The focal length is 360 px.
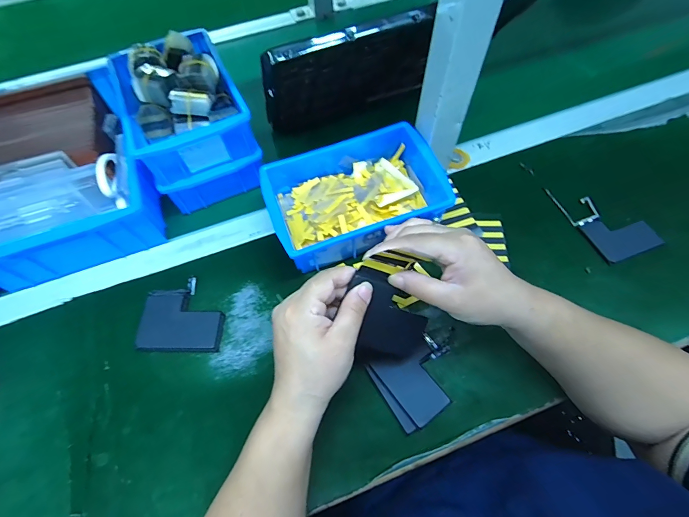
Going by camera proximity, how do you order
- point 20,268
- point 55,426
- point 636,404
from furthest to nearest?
1. point 20,268
2. point 55,426
3. point 636,404

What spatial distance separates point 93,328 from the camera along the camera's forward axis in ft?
1.332

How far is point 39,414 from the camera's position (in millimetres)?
366

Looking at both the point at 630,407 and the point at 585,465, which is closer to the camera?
the point at 585,465

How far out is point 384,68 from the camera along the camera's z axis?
50.6 centimetres

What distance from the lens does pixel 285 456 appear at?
25.4 cm

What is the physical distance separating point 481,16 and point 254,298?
1.172ft

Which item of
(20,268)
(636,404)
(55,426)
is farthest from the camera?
(20,268)

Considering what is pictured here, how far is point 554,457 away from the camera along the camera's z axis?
10.81 inches

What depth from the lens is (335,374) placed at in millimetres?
258

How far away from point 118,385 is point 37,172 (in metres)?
0.274

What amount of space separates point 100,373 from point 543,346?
0.439m

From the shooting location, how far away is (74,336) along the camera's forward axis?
15.87 inches

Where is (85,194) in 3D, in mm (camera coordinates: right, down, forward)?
(-311, -77, 425)

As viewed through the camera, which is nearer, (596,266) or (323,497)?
(323,497)

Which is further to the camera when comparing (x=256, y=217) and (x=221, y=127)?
(x=256, y=217)

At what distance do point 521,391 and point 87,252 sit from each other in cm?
50.7

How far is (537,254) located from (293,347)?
13.16 inches

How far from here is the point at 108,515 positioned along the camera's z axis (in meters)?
0.320

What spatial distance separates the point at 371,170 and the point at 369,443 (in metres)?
0.324

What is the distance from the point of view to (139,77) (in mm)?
412

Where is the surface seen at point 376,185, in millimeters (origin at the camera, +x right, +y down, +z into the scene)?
(41, -94, 461)

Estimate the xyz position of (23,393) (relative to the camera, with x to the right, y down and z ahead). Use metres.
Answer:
(-0.343, 0.144, 0.378)
